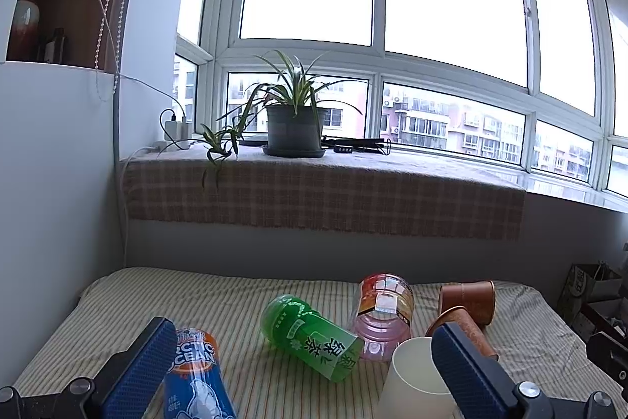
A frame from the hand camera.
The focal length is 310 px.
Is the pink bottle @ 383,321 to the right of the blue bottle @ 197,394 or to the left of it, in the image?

Right.

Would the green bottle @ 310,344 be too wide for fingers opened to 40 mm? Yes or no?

Yes.

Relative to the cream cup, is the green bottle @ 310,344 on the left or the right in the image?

Left.

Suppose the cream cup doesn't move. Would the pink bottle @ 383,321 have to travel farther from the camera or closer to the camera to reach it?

Closer.

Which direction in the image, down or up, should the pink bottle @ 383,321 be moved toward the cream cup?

Down.

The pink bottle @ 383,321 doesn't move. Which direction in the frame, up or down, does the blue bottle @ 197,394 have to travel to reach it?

Up.

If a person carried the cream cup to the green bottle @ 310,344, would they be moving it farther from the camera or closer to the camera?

Farther.

